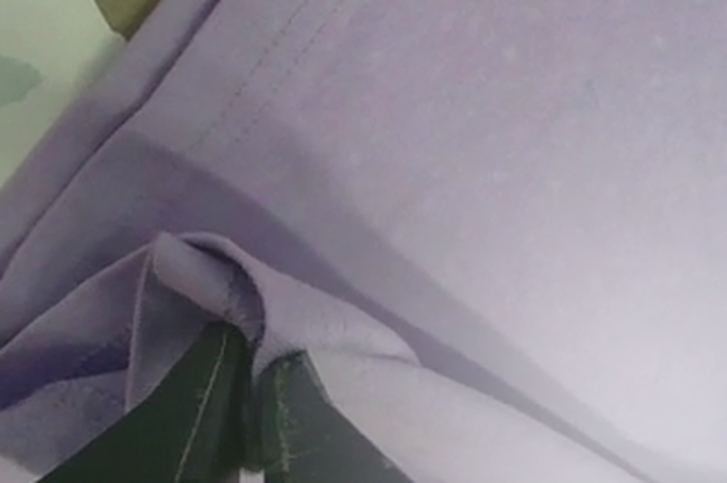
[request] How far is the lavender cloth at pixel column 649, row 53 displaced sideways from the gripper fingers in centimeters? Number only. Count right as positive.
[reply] +8.5
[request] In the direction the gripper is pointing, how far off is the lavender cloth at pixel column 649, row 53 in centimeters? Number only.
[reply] 7.0
